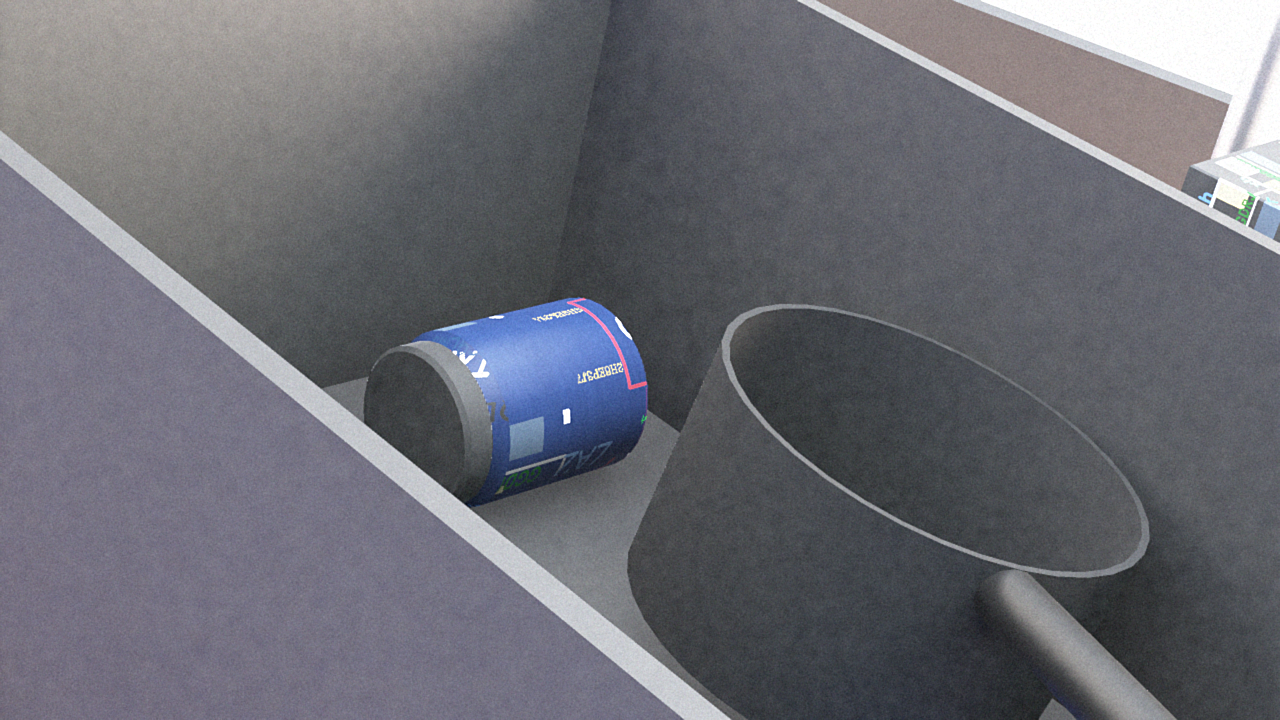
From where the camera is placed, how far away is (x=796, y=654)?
0.761 meters

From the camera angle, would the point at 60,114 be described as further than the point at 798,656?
Yes

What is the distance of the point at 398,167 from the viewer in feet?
3.198

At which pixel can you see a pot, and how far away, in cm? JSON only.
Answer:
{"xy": [861, 580], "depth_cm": 74.3}

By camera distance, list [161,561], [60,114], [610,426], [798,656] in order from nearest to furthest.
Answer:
[161,561] → [798,656] → [60,114] → [610,426]

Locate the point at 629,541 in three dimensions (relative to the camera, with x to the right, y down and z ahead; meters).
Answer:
(-0.004, 0.077, 0.950)

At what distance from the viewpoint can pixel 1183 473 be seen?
846mm

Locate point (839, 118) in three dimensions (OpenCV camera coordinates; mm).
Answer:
(84, -101, 934)

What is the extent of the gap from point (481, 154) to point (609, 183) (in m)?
0.068

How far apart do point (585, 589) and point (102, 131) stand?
264 millimetres

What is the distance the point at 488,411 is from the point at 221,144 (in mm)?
152

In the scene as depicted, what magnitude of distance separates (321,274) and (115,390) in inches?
13.57

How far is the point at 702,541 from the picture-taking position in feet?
2.557

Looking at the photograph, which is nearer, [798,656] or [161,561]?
[161,561]

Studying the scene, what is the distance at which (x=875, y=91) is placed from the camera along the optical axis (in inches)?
36.13

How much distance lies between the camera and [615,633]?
20.01 inches

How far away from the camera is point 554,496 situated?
0.969m

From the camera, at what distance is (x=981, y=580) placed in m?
0.738
